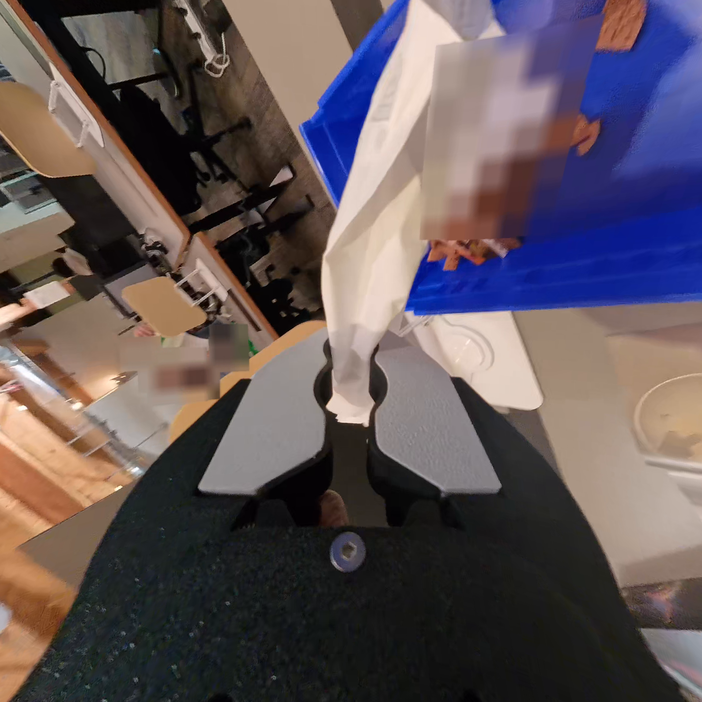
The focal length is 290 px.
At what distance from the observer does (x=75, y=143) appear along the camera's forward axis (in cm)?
122.7

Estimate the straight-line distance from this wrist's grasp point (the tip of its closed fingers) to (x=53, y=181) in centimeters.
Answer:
238.6

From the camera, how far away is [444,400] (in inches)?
3.39

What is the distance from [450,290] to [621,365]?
18.7cm

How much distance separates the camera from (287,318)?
2253mm

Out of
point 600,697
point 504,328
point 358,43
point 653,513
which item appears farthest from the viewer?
point 653,513

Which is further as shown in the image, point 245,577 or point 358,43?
point 358,43

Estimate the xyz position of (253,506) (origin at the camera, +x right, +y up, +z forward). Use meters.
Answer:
(-0.021, -0.033, 0.062)

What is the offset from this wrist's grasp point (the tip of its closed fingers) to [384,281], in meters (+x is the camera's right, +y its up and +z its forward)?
(0.011, 0.012, -0.054)

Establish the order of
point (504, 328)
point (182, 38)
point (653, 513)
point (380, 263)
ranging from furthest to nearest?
point (182, 38) → point (653, 513) → point (504, 328) → point (380, 263)

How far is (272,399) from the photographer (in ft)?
0.284

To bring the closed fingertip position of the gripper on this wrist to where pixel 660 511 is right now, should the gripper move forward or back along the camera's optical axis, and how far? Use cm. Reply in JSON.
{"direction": "forward", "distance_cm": 24.8}

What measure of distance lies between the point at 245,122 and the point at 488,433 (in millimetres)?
2117

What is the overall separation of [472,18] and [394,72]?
1.9 centimetres

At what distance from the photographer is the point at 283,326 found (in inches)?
67.21

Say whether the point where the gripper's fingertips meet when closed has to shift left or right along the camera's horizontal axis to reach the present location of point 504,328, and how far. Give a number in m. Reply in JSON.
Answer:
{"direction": "right", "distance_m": 0.198}

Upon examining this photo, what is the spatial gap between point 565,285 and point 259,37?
0.450 m

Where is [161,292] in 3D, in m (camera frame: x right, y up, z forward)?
(-0.937, 0.290, 1.456)

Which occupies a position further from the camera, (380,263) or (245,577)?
(380,263)

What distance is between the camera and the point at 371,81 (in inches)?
9.52

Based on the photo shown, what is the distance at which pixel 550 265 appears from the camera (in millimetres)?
253

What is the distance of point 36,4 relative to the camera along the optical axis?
3.477ft

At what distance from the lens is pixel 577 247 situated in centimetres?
25.1

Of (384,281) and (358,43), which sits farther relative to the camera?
(358,43)

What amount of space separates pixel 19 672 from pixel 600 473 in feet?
12.670

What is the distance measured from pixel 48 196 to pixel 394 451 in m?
3.614

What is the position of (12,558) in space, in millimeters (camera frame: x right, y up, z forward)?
(-3347, -2058, 2917)
